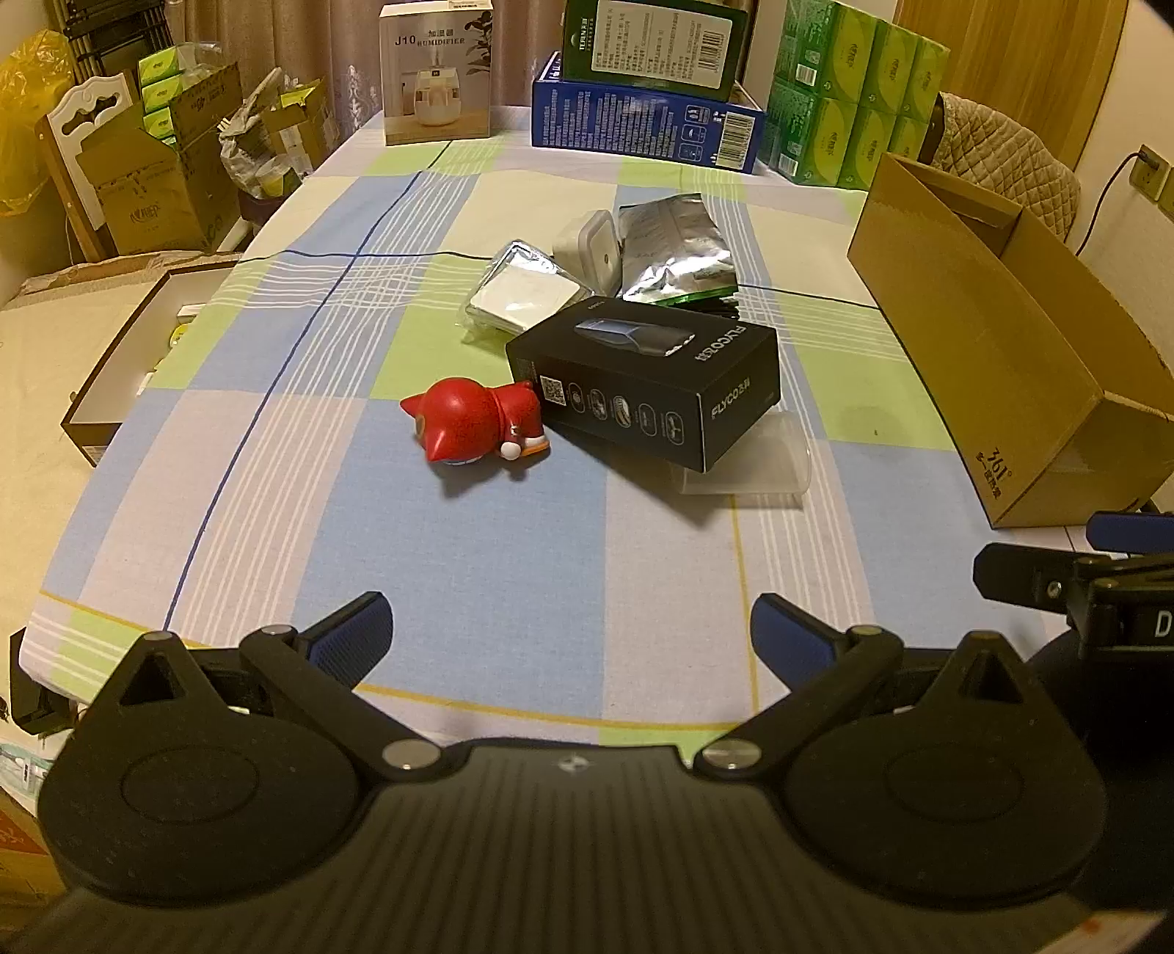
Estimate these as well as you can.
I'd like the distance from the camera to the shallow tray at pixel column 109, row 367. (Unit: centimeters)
approx. 56.6 cm

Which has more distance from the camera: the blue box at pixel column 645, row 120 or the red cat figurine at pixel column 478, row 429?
the blue box

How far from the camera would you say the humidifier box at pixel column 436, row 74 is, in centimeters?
approx. 51.7 cm

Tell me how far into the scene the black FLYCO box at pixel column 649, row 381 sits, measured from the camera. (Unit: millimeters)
approx. 241 mm

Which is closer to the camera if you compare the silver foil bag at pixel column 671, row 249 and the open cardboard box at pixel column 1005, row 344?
the open cardboard box

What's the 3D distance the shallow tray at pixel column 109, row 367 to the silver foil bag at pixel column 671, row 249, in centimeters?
approx. 76.0 cm

